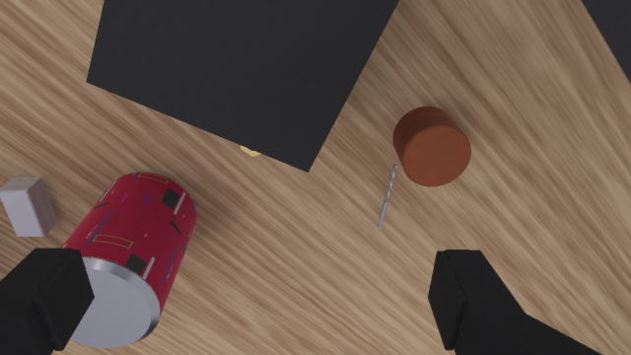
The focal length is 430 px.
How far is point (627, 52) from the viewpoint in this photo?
36.36 inches

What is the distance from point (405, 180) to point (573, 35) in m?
0.152

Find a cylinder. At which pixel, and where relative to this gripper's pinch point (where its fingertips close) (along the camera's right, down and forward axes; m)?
(431, 146), offset (0.090, -0.043, 0.188)

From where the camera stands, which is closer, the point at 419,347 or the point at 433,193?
the point at 433,193

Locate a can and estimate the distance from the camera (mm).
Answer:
[131, 256], 254 mm

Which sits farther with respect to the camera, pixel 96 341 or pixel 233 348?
pixel 233 348

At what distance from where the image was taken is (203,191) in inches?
13.56

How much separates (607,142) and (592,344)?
0.781 ft

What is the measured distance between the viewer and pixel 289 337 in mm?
429

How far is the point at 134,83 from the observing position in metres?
0.204

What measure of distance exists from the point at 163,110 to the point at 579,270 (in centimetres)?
38.5

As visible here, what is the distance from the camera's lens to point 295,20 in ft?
0.629

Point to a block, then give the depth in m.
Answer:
[28,206], 0.322 m

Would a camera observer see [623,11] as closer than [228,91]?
No

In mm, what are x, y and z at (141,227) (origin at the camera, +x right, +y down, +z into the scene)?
(-113, 32, 277)

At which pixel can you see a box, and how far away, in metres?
[241, 65], 0.201 metres

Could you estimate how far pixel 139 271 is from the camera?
251 mm

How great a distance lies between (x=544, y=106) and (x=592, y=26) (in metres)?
0.059

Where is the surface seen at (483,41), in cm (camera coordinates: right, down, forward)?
(11.4, -9.2, 29.1)

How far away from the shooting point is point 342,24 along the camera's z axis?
0.193 metres

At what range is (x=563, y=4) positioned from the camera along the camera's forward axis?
0.280m
